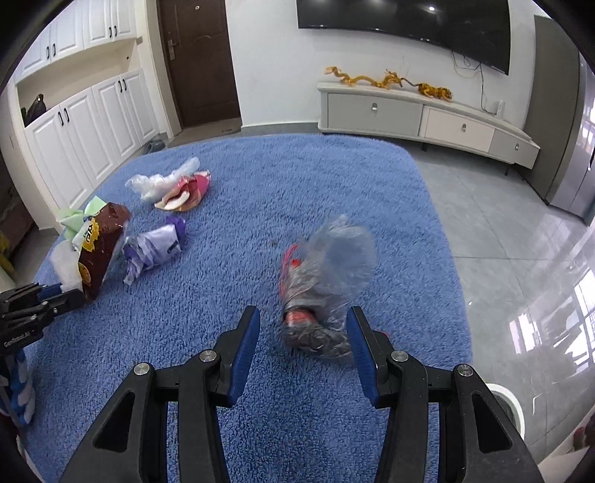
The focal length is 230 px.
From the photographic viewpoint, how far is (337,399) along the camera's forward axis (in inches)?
4.31

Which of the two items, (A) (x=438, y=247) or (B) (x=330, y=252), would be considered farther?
(A) (x=438, y=247)

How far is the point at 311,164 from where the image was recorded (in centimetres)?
27.0

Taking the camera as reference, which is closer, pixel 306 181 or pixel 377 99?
pixel 306 181

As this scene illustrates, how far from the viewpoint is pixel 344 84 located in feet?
3.670

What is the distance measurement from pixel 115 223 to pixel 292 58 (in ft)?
5.240

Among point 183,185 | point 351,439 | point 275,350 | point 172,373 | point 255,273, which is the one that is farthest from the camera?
point 183,185

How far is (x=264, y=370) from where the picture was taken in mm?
123

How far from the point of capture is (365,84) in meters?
1.136

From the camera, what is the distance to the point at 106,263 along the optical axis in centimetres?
15.6

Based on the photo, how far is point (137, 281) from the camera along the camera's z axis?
17.0 centimetres

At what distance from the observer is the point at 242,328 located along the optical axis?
9.4 cm

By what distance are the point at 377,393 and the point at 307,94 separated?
1.703m

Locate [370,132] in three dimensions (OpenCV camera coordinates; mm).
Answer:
(423, -747, 1238)

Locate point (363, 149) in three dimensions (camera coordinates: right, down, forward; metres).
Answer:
(0.087, -0.147, 0.295)

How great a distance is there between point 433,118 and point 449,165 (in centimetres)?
34.1

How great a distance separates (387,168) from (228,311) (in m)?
0.243
